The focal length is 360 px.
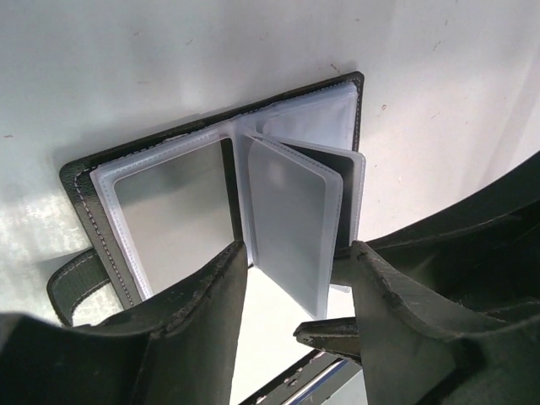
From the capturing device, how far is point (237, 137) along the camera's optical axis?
0.567 ft

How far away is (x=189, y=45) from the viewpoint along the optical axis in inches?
5.59

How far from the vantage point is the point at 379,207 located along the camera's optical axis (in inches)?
11.96

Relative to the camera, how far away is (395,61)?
22.1 cm

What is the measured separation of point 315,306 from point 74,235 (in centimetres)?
11.1

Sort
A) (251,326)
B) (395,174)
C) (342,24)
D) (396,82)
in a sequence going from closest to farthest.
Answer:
(342,24), (396,82), (251,326), (395,174)

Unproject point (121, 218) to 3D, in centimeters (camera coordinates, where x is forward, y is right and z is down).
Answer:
(16.1, -6.3, 0.7)

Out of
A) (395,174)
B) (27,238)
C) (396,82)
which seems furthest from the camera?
(395,174)

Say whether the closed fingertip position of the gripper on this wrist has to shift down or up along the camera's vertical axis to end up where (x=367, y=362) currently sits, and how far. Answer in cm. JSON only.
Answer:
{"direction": "down", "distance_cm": 3.0}

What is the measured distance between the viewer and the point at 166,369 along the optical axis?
0.06m

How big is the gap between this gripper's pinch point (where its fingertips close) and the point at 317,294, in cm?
3.7

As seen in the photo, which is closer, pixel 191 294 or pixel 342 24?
pixel 191 294

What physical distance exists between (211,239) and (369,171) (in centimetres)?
13.2

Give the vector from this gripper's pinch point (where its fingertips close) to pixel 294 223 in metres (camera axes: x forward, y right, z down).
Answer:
(0.016, 0.000, -0.009)

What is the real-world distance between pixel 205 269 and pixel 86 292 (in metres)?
0.09

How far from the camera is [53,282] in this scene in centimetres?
15.5

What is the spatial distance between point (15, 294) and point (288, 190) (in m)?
0.12

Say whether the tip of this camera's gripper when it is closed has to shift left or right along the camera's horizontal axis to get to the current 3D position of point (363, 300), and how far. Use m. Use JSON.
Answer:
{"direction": "right", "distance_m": 0.018}

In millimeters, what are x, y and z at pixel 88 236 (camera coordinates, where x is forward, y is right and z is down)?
(156, -74, 14)

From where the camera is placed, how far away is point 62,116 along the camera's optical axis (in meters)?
0.13

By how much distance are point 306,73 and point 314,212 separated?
7.7cm

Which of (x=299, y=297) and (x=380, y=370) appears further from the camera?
(x=299, y=297)

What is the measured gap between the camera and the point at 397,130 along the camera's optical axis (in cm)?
26.1

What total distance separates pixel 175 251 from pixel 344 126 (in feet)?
0.39

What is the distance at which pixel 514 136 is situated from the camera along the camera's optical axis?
1.440ft

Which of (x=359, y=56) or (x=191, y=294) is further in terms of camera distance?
(x=359, y=56)

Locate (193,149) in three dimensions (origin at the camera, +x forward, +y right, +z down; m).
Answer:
(0.165, -0.034, -0.023)
